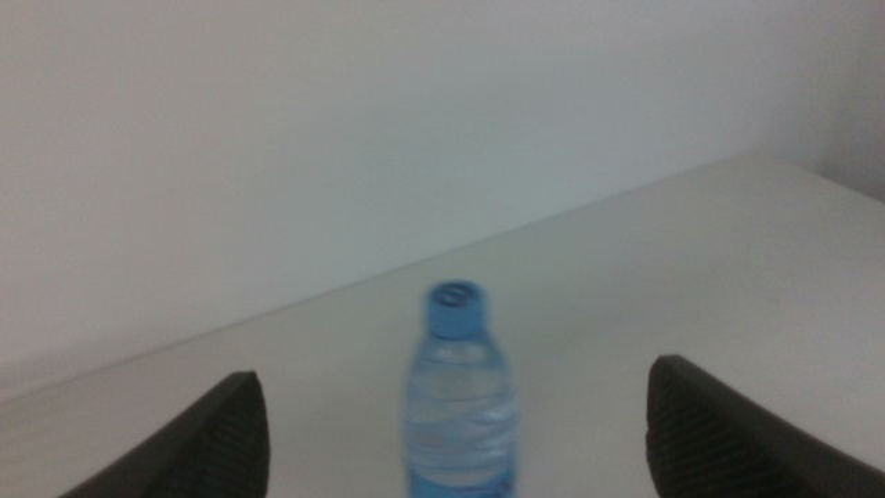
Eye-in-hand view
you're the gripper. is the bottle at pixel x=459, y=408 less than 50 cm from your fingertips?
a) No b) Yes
b
